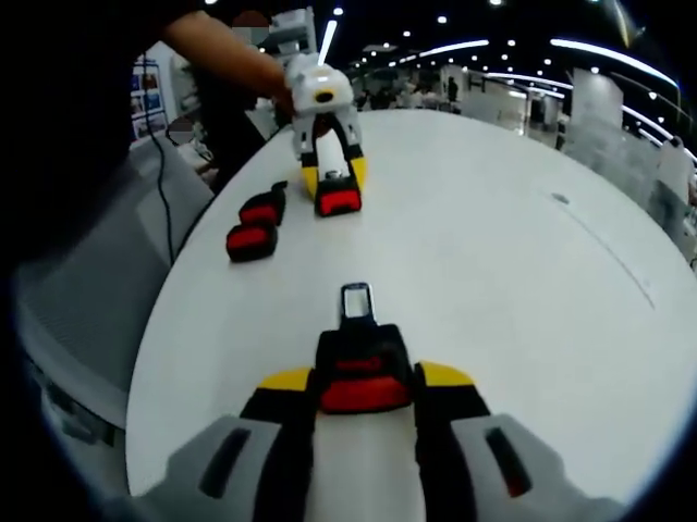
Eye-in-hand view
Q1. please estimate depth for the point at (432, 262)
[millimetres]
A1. Somewhere near 197 mm.

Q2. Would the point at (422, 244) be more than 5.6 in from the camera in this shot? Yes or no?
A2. Yes

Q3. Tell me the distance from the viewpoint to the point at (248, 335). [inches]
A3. About 6.2 in from the camera.

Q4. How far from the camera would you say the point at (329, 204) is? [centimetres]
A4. Maybe 25.1 cm.

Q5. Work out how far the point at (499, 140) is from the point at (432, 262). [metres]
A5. ~0.721 m

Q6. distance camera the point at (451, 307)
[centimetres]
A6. It's roughly 16.1 cm from the lens.

